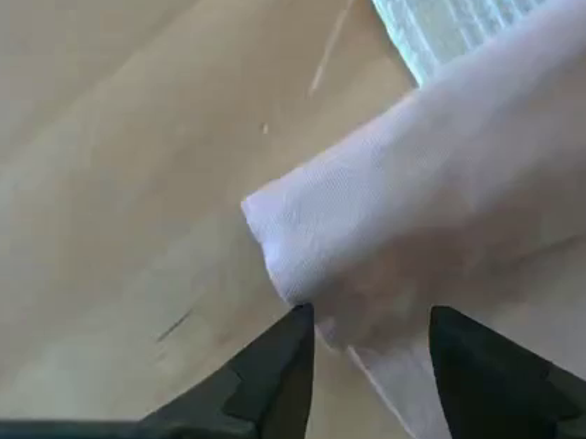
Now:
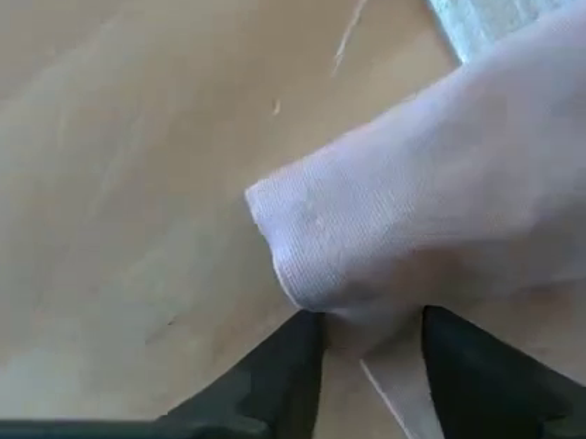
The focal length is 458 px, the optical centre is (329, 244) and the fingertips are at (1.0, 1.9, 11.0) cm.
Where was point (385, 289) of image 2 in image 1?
[366, 278]
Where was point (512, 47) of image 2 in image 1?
[456, 69]
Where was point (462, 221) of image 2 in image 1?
[423, 215]
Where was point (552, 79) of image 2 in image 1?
[492, 94]
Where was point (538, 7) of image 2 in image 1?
[481, 35]
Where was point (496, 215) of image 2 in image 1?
[451, 208]
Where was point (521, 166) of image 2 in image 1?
[470, 168]
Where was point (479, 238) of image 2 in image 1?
[440, 226]
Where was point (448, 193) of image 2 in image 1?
[409, 192]
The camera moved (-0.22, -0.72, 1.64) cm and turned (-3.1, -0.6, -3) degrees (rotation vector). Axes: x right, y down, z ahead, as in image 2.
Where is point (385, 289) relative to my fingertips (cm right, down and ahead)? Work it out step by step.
In image 1: (366, 278)
Lens distortion: small
With the camera's turn undone = (366, 278) rotated by (3.1, 0.6, 3) degrees = (370, 255)
Disparity in y = 255 - 289 = -34 px
Pixels from centre = 255 - 244 = 11 px
Depth = (focal length * move down - pixels from centre * move ahead) / disparity = (458 * (-0.72) - 11 * 1.64) / (-34) = (-329.76 - 18.04) / (-34) = -347.8 / (-34) = 10.2 cm
Right of the camera = (x - centre x) * depth / focal length = (385 - 329) * 10.2 / 458 = 1.2 cm
Down from the camera = (y - centre y) * depth / focal length = (289 - 244) * 10.2 / 458 = 1.0 cm
Offset = (right, down, depth) - fingertips = (1.2, 1.0, 10.2) - (1.0, 1.9, 11.0) = (0.2, -0.9, -0.8) cm
Between the fingers? maybe
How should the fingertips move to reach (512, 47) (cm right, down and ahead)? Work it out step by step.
In image 1: (456, 69)
Lens distortion: small
With the camera's turn undone = (456, 69) rotated by (3.1, 0.6, 3) degrees = (474, 47)
Disparity in x = 474 - 512 = -38 px
Pixels from centre = 474 - 329 = 145 px
Depth = (focal length * move right - pixels from centre * move ahead) / disparity = (458 * (-0.22) - 145 * 1.64) / (-38) = (-100.76 - 237.8) / (-38) = -338.56 / (-38) = 8.9 cm
Right of the camera = (x - centre x) * depth / focal length = (512 - 329) * 8.9 / 458 = 3.6 cm
Down from the camera = (y - centre y) * depth / focal length = (47 - 244) * 8.9 / 458 = -3.8 cm
Offset = (right, down, depth) - fingertips = (3.6, -3.8, 8.9) - (1.0, 1.9, 11.0) = (2.6, -5.7, -2.1) cm
Between the fingers? no
